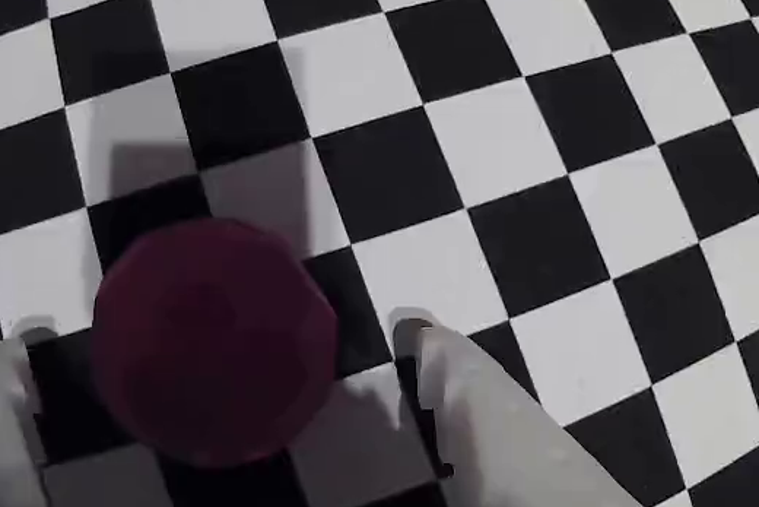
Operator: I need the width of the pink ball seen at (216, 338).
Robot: 0.032 meters
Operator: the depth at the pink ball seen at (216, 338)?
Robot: 0.094 meters
